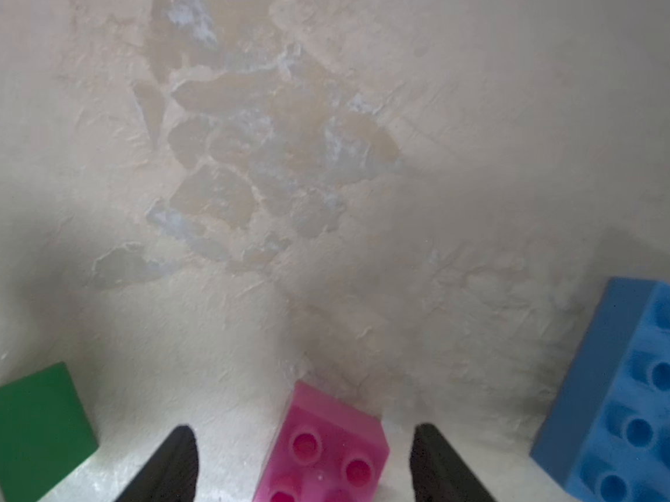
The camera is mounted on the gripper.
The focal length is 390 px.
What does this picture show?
It shows a few colorful toy building blocks on a worn, pale surface, with the dark tips of a gripper at the bottom edge.
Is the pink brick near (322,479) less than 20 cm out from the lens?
yes
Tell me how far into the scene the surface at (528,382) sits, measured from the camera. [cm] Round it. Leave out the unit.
14
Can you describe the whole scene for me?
A pale, scuffed surface with a patch of peeling or worn material fills most of the view. A green block sits at the lower left, a pink studded brick is at the bottom near the middle, and a blue studded brick is at the right edge. Two dark, blurry gripper fingers reach in from the bottom on either side of the pink brick.
